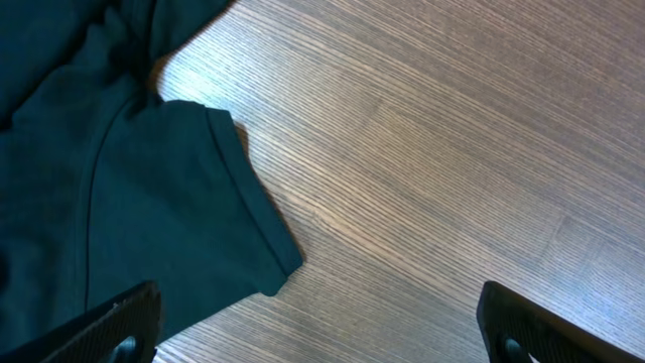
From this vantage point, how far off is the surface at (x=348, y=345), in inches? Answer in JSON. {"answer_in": 9.1}
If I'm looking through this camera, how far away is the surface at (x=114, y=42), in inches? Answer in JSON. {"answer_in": 7.6}
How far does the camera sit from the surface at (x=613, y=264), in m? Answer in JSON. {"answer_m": 0.248}
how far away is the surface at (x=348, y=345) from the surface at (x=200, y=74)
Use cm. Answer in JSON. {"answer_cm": 21.7}
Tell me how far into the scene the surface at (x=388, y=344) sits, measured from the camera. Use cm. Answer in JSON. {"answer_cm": 23.2}
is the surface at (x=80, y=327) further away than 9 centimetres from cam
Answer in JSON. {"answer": false}
